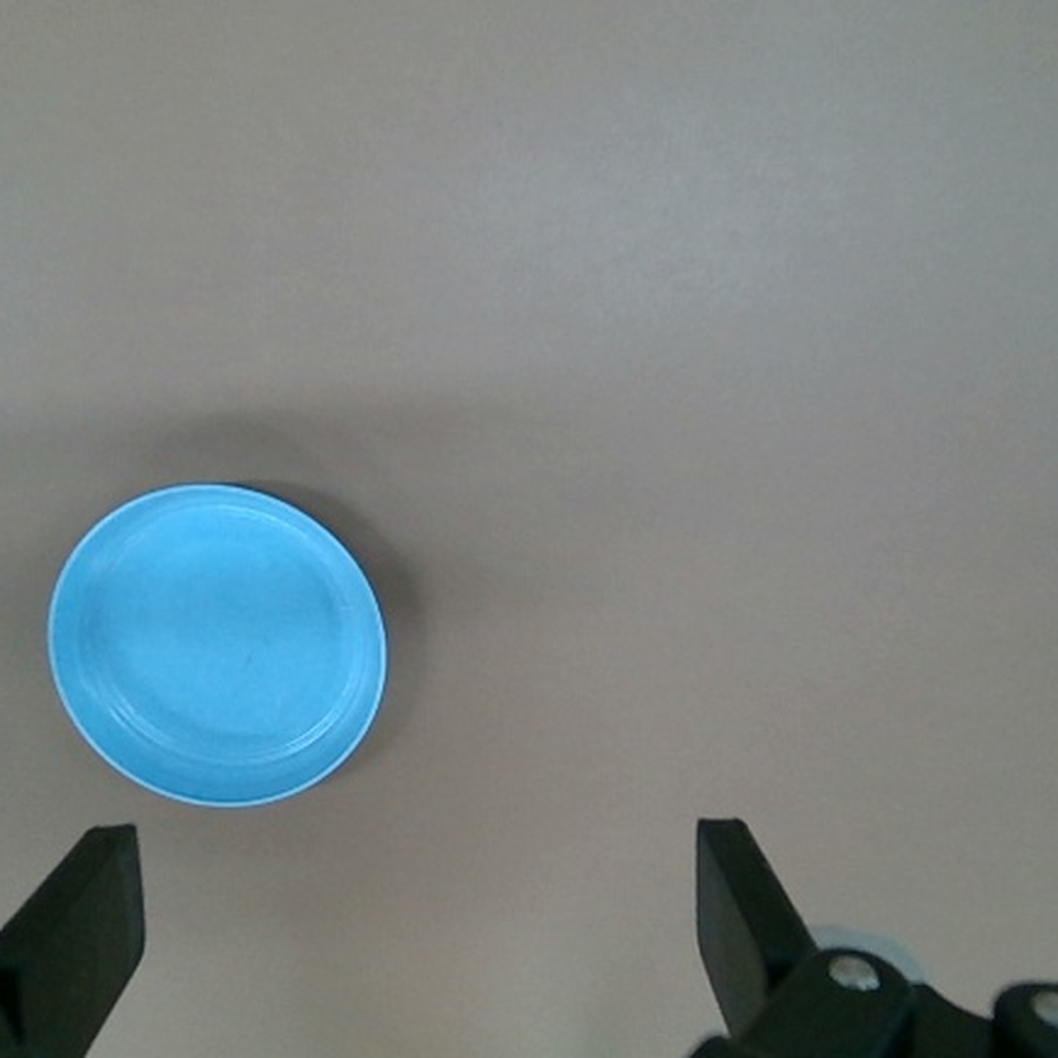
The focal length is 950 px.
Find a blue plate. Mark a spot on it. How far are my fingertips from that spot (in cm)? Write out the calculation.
Where the fingertips would meet: at (419, 839), depth ≈ 16.4 cm
Blue plate: at (218, 649), depth ≈ 56.9 cm
Ahead = object depth − fingertip depth = 56.9 − 16.4 = 40.5 cm
Right of the fingertips ≈ -14.8 cm
Down from the fingertips ≈ 3.3 cm
Total distance = √(ahead² + right² + down²) = √(40.5² + (-14.8)² + 3.3²) = 43.2 cm
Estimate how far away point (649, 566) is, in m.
0.556
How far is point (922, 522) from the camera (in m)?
0.547
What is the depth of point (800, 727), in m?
0.573
